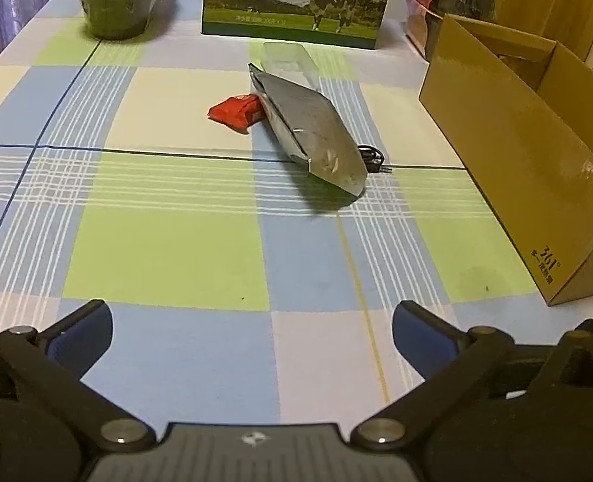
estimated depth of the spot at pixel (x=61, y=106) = 414 mm
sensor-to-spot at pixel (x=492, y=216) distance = 423 mm
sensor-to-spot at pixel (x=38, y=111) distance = 403 mm
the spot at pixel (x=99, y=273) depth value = 295 mm
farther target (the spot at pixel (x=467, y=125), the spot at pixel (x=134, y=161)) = the spot at pixel (x=467, y=125)
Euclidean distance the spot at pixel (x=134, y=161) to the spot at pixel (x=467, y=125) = 354 mm
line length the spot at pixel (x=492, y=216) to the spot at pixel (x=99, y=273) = 369 mm
